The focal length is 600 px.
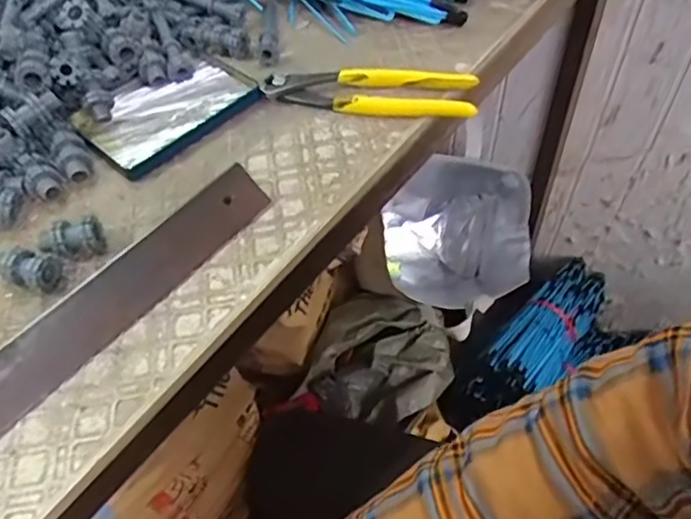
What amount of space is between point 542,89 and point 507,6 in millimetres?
372

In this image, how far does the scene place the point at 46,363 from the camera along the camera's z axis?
0.327 metres

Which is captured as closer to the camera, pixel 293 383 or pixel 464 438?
pixel 464 438

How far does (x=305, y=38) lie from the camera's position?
1.772 feet

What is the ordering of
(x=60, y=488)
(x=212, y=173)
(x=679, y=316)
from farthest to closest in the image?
(x=679, y=316), (x=212, y=173), (x=60, y=488)

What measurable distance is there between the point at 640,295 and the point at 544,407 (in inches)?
33.80

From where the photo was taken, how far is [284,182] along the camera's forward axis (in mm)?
423

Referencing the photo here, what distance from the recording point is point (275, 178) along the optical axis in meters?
0.427

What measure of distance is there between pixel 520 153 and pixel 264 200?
2.364ft

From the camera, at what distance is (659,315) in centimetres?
107.1

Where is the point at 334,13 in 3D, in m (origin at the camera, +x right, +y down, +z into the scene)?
(-0.010, -0.224, 0.543)

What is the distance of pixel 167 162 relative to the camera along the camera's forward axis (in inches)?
17.39

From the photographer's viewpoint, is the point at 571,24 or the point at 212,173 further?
the point at 571,24

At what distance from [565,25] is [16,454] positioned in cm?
74.9

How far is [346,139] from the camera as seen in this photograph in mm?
445

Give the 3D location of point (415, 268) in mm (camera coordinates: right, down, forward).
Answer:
(140, 19, 1201)

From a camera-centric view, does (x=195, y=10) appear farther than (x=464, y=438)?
Yes

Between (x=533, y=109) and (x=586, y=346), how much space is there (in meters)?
0.432

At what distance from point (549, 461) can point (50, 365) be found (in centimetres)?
27.1

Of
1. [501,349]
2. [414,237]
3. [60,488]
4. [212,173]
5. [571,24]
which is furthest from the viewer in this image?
[414,237]

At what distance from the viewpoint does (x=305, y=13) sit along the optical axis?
555mm

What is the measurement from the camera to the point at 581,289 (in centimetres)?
103.6

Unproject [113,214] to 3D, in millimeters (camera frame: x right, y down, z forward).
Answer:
(-161, -31, 414)
